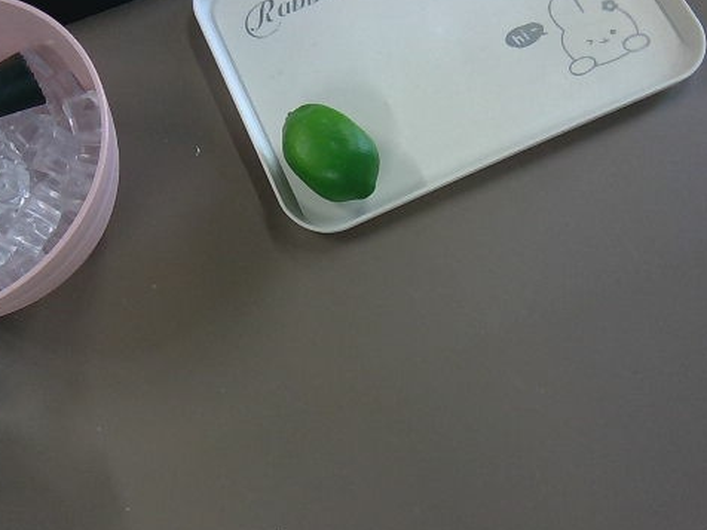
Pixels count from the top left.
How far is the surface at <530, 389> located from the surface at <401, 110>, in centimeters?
20 centimeters
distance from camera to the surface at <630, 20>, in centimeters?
48 centimeters
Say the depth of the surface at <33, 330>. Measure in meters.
0.44 meters
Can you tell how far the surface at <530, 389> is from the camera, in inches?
16 inches
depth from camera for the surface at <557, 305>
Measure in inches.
17 inches
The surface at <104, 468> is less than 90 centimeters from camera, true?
yep
